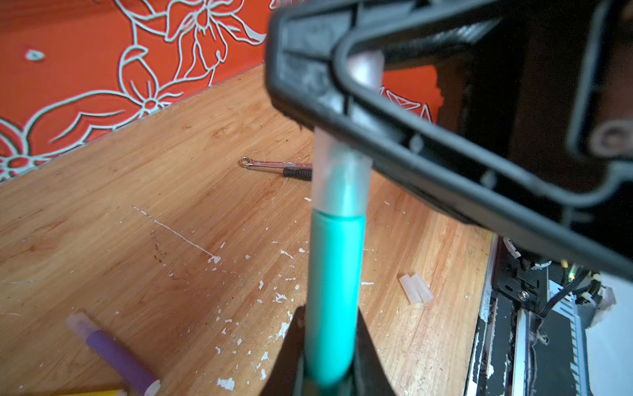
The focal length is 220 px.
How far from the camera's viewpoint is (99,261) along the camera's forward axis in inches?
12.02

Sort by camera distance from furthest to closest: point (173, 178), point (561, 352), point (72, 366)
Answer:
point (173, 178) → point (561, 352) → point (72, 366)

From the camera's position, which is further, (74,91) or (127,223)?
(74,91)

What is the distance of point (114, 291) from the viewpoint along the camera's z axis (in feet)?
0.94

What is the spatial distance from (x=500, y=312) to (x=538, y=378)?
70 mm

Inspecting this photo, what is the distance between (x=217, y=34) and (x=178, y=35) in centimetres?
10.1

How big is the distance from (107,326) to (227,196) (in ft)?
0.69

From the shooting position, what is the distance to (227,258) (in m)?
0.33

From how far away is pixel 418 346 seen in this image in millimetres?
283

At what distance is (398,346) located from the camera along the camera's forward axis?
281 mm

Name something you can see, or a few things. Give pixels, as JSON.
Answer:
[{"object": "clear cap", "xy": [342, 181]}]

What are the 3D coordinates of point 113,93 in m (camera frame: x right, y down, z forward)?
(-0.429, -0.185, 0.454)

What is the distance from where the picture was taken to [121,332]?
262mm

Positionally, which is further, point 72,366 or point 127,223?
point 127,223

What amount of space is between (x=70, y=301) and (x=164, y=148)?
265mm

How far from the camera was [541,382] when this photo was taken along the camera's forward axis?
272 millimetres

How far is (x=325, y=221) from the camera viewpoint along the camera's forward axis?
0.182ft

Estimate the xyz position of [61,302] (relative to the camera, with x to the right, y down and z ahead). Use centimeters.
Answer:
(-32.1, 12.9, 27.3)
